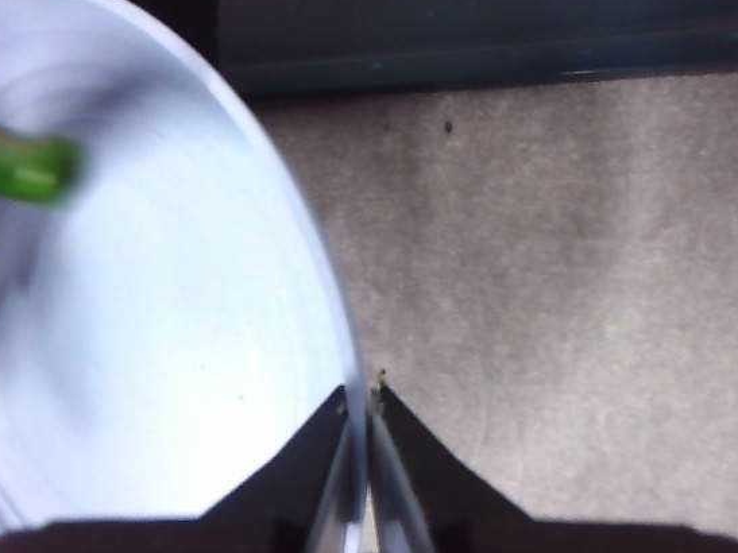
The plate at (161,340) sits 169 mm from the camera.
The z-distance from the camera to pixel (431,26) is 207 mm.
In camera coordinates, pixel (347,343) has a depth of 119 mm.
